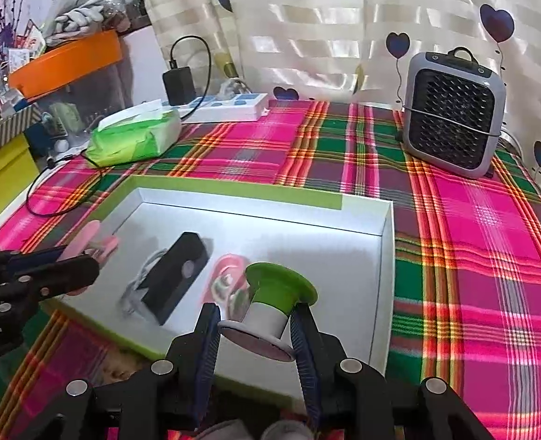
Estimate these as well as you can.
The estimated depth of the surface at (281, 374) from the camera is 14.6 centimeters.
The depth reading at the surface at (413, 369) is 13.8 centimeters.
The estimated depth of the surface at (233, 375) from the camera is 14.7 centimeters.
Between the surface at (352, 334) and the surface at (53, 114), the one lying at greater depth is the surface at (53, 114).
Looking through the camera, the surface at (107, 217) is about 23.8 centimeters away.
